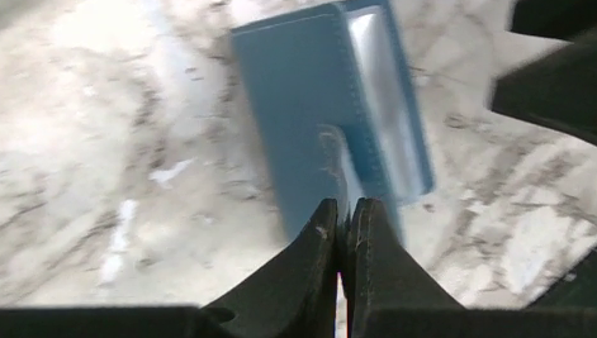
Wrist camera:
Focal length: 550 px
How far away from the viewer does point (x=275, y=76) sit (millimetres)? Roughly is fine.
205

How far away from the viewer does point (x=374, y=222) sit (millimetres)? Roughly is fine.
120

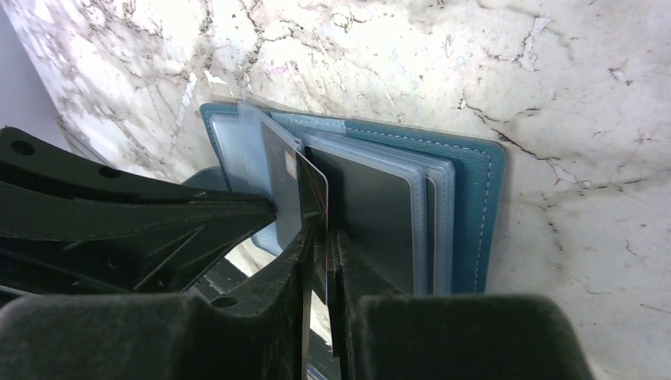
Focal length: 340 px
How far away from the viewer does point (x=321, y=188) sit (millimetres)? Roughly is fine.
140

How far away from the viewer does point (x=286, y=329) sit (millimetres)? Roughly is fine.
70

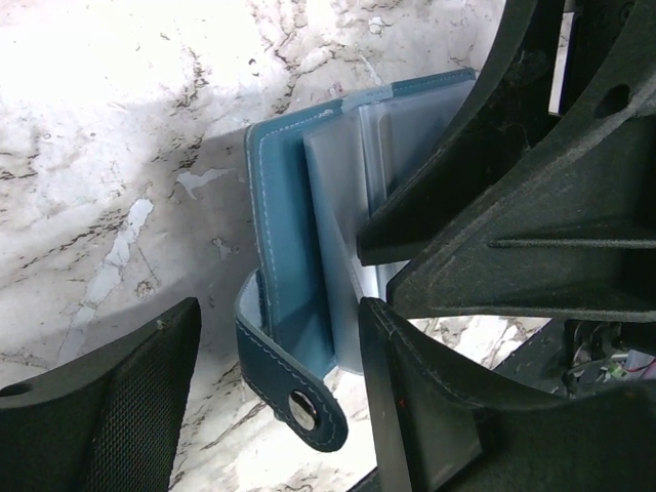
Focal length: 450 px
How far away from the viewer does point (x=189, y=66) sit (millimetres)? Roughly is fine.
137

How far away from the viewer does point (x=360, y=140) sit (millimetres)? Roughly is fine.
172

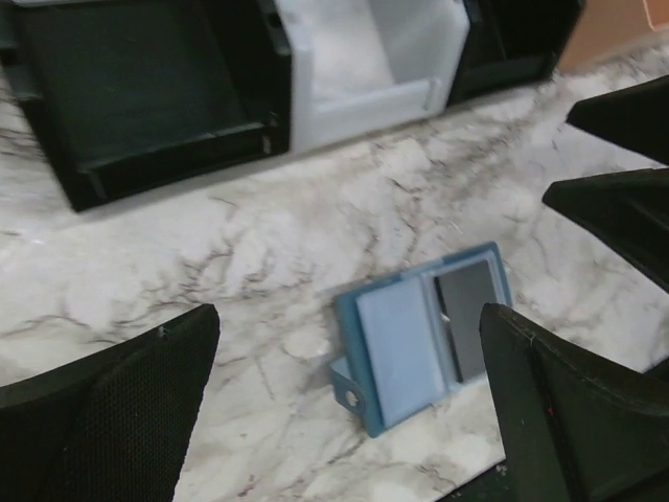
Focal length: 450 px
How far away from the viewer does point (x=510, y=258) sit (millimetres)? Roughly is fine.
381

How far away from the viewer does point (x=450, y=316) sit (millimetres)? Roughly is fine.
337

